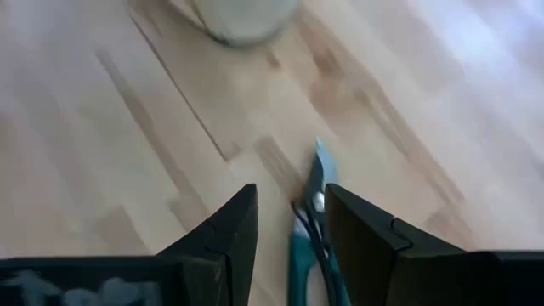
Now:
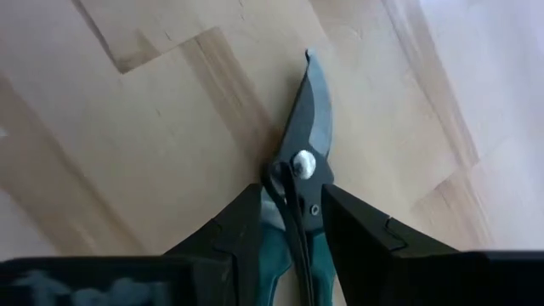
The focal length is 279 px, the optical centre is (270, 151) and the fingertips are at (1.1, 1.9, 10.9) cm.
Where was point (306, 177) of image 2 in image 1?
[322, 208]
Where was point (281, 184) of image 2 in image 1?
[305, 212]
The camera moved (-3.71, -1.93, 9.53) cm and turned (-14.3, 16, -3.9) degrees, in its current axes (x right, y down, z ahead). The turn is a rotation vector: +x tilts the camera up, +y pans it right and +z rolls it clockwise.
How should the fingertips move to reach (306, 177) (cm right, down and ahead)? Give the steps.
In image 1: (322, 208)
Lens distortion: small
With the camera's turn undone = (322, 208) rotated by (14.3, -16, 3.9) degrees = (241, 138)
Parallax in x = 241 - 306 = -65 px
Pixels from centre = 241 - 270 = -29 px
Depth = (focal length * move right - pixels from centre * move ahead) / parallax = (279 * (-3.71) - (-29) * 9.53) / (-65) = (-1035.09 - (-276.37)) / (-65) = -758.72 / (-65) = 11.7 cm
Right of the camera = (x - centre x) * depth / focal length = (306 - 270) * 11.7 / 279 = 1.5 cm
Down from the camera = (y - centre y) * depth / focal length = (177 - 151) * 11.7 / 279 = 1.1 cm
From the fingertips = (right, down, depth) - fingertips = (1.5, 1.1, 11.7) - (1.1, 1.9, 10.9) = (0.4, -0.8, 0.8) cm
Is that point where the fingertips would close? maybe
